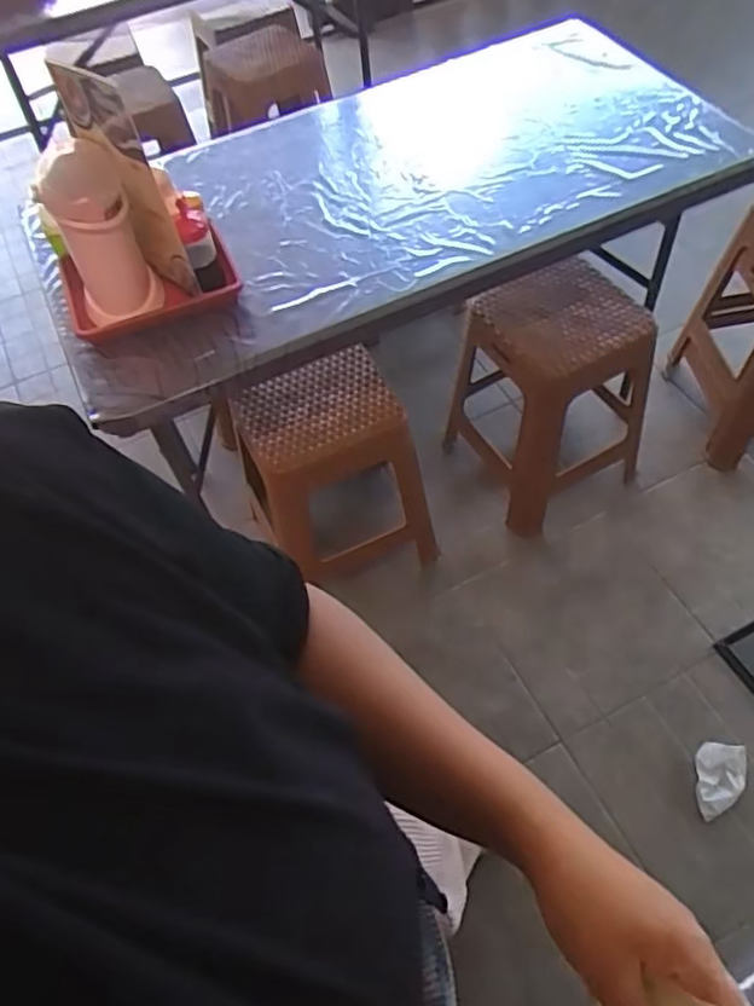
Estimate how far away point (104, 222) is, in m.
0.98
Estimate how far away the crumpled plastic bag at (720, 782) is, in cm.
133.6
